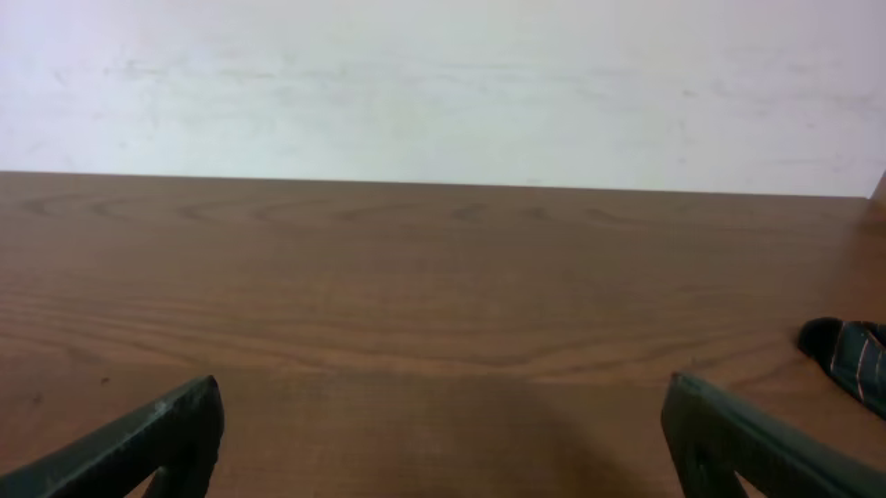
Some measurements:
Operator: Does reaching the dark patterned clothing seen at (852,345) mean moving the hand left or right?
Robot: right
Operator: How far forward must the end effector still travel before its fingertips draw even with the dark patterned clothing seen at (852,345)? I need it in centimetres. Digits only.
Robot: 18.6
